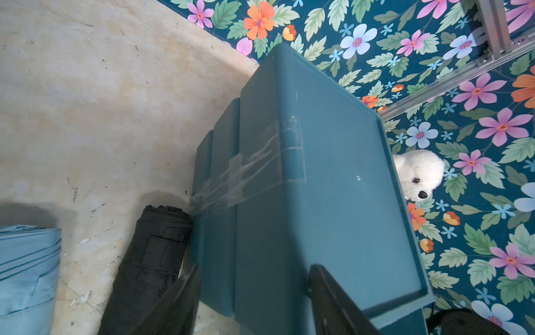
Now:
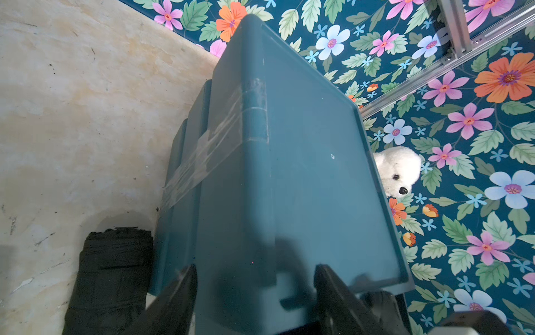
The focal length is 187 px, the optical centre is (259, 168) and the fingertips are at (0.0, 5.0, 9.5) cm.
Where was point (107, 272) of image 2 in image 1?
[156, 240]
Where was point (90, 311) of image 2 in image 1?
[139, 268]
